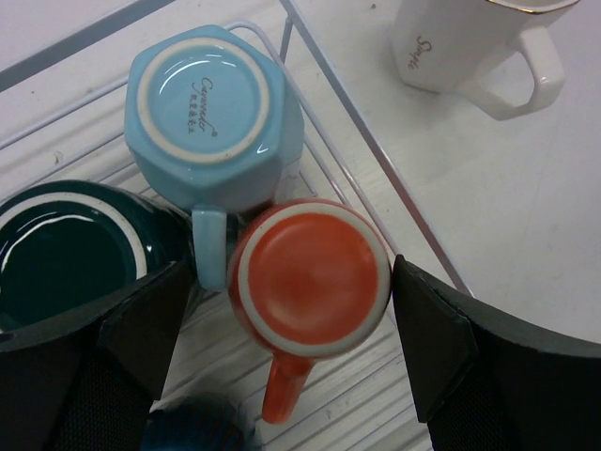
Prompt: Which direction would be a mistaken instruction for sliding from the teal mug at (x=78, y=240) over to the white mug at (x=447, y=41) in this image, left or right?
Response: left

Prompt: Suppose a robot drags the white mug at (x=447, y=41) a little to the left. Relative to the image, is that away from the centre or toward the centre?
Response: toward the centre

